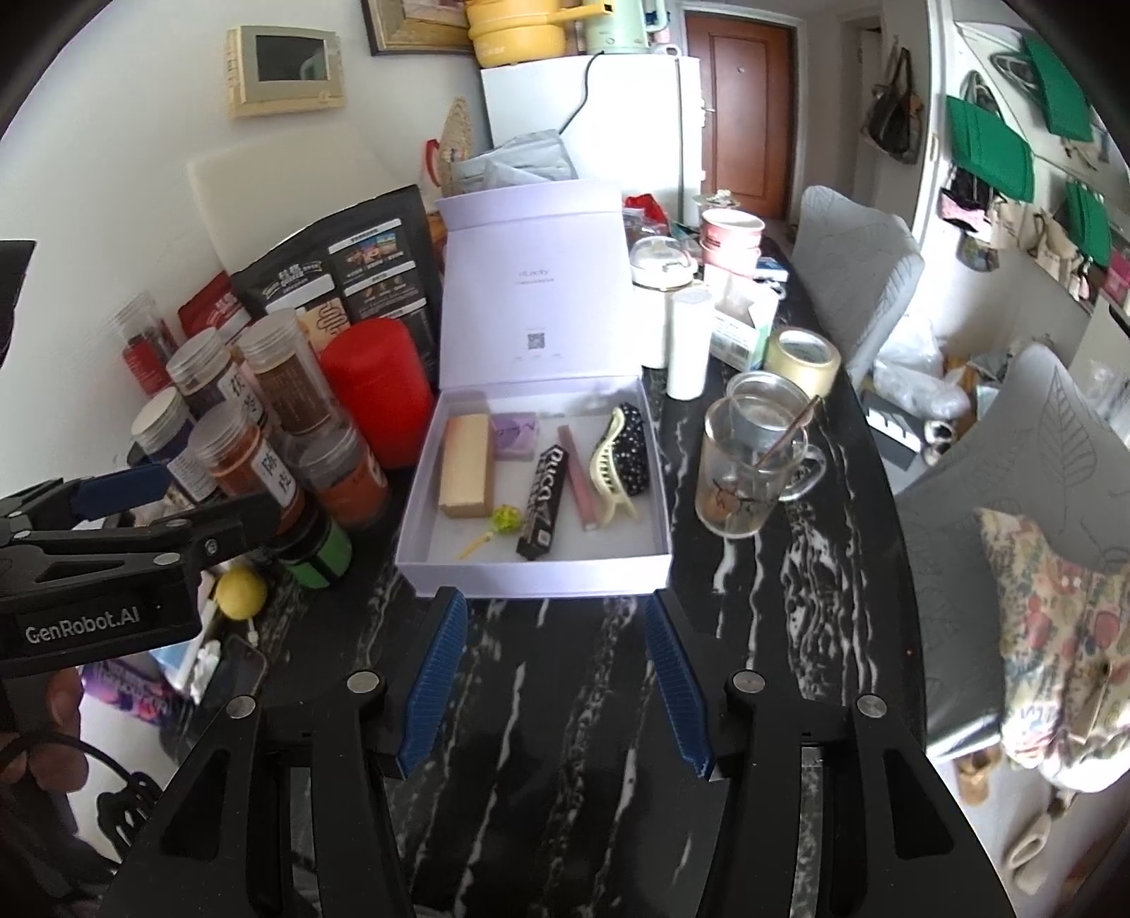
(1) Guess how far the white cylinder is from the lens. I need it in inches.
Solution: 17.8 inches
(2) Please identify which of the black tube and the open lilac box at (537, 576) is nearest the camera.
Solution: the open lilac box
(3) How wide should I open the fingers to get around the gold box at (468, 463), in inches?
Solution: 2.0 inches
